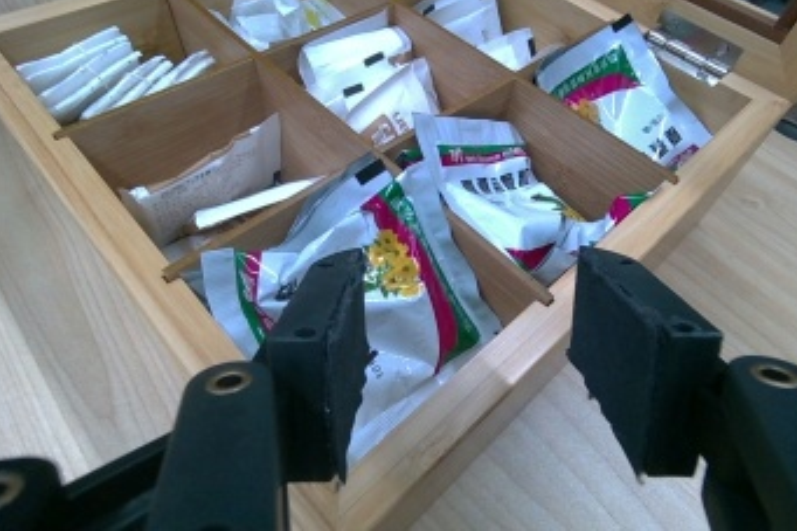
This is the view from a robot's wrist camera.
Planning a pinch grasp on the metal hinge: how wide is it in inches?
I'd put it at 0.8 in.
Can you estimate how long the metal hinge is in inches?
My estimate is 1.4 in.
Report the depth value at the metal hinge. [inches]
8.5 in from the camera.
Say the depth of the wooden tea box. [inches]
The depth is 6.8 in.
